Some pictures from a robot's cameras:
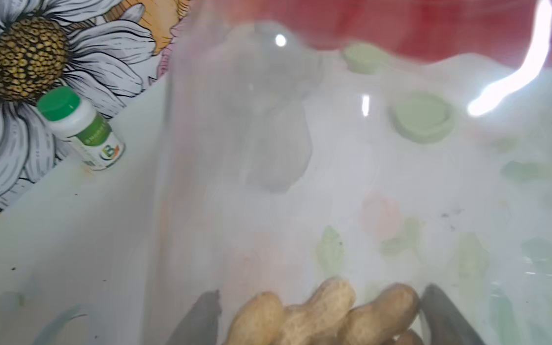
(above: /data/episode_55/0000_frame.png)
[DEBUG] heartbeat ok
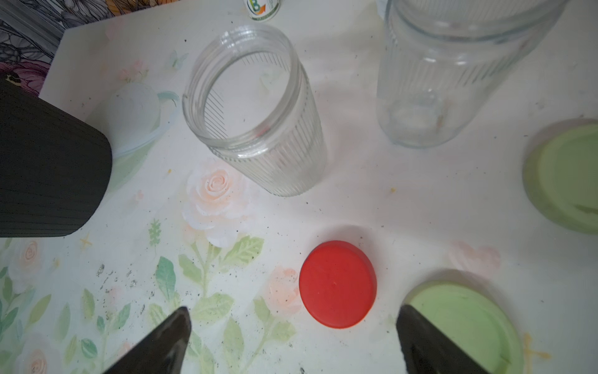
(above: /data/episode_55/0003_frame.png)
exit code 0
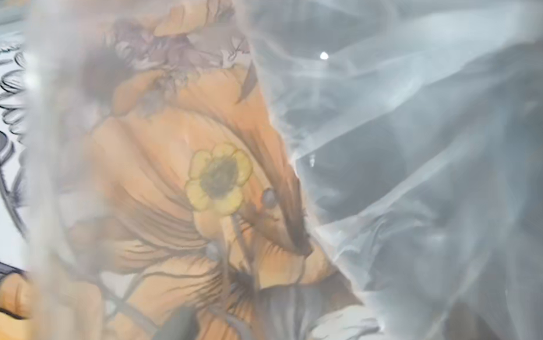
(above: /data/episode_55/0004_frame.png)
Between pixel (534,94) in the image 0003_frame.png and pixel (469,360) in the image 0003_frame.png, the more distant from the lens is pixel (534,94) in the image 0003_frame.png.
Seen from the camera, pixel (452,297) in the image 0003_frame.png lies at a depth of 0.170m.
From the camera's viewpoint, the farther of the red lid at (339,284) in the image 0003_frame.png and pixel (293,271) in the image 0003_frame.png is pixel (293,271) in the image 0003_frame.png.
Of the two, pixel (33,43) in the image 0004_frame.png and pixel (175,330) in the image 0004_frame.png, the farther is pixel (33,43) in the image 0004_frame.png.
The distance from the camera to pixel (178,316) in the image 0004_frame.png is 0.094m.
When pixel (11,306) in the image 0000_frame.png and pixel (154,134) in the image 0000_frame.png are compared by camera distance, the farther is pixel (154,134) in the image 0000_frame.png.
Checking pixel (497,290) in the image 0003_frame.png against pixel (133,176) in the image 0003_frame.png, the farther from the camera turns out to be pixel (133,176) in the image 0003_frame.png.
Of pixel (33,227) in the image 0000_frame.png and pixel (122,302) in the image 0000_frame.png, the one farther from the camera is pixel (33,227) in the image 0000_frame.png.
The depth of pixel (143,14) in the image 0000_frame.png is 0.518m.
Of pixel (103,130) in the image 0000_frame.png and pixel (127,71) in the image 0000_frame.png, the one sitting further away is pixel (127,71) in the image 0000_frame.png.
